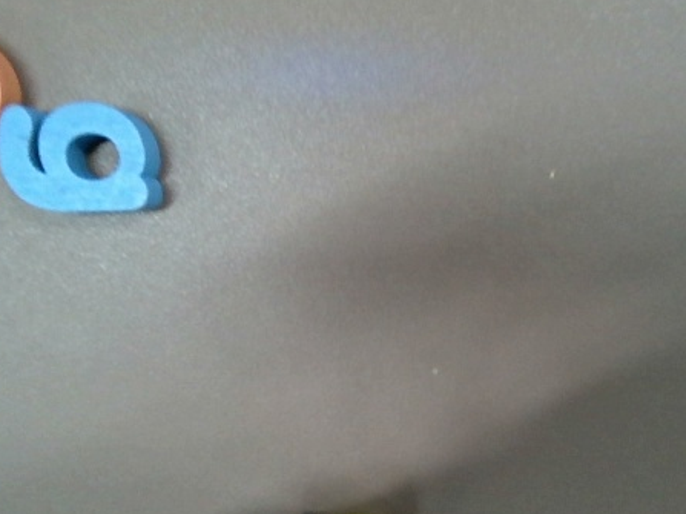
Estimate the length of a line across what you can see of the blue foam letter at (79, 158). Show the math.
True span ~ 2.3 cm
Endpoints: (78, 103), (80, 210)
Apparent span = sqrt((80 - 78)**2 + (210 - 103)**2) = 107 px
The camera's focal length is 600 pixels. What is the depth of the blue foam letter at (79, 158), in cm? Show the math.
Depth = focal length * true span / apparent span = 600 * 2.3 / 107 = 12.9 cm
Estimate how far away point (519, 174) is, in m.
0.142
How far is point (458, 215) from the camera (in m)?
0.144
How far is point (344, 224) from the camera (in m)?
0.144
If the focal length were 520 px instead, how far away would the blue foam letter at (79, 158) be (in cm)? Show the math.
Depth = focal length * true span / apparent span = 520 * 2.3 / 107 = 11.2 cm
